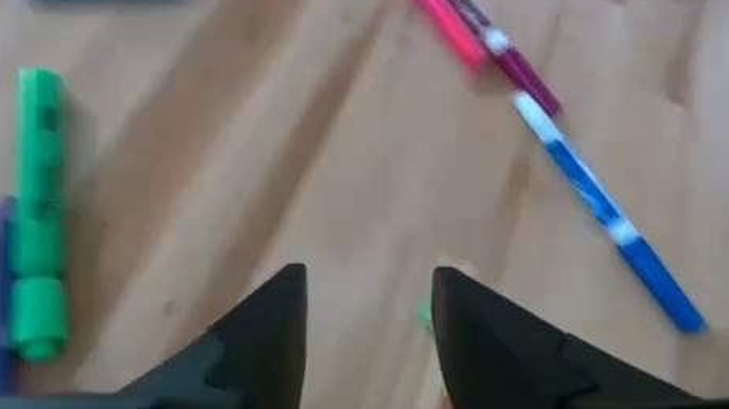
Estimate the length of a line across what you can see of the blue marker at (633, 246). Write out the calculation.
Physical size ≈ 13.9 cm
Edge pixels: (517, 92), (696, 331)
Apparent size = √((696 - 517)² + (331 - 92)²) = 299 px
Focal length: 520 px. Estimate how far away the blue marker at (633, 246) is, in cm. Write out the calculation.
Depth = focal length · physical size / apparent size = 520 · 13.9 / 299 = 24.2 cm
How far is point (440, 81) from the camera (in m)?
0.27
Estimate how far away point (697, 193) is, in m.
0.27
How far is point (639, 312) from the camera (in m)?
0.23
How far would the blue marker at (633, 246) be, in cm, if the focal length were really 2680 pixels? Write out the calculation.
Depth = focal length · physical size / apparent size = 2680 · 13.9 / 299 = 124.6 cm
